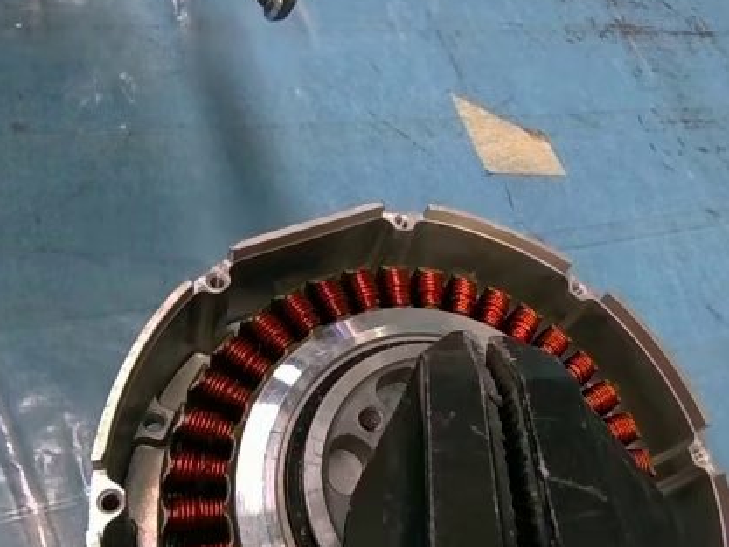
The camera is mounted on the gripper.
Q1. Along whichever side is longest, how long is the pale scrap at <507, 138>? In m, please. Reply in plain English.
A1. The maximum extent of the pale scrap at <507, 138> is roughly 0.029m.

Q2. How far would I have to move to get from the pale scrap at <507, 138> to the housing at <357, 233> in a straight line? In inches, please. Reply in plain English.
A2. The pale scrap at <507, 138> and the housing at <357, 233> are 3.0in apart.

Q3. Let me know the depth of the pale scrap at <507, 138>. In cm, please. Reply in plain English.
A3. The estimated depth of the pale scrap at <507, 138> from the camera is 18.1cm.

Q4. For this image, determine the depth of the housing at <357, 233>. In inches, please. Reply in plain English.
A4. From where the picture was taken, the housing at <357, 233> is about 4.7in away.

